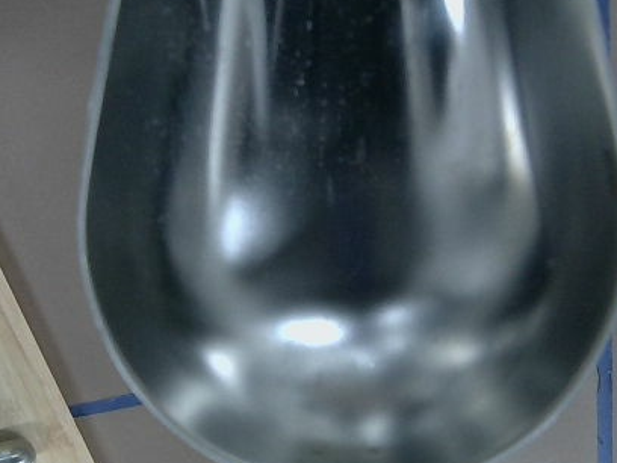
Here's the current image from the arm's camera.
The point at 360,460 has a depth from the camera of 14.5cm.
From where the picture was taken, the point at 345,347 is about 15.8cm away.
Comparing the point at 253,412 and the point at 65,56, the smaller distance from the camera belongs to the point at 253,412.
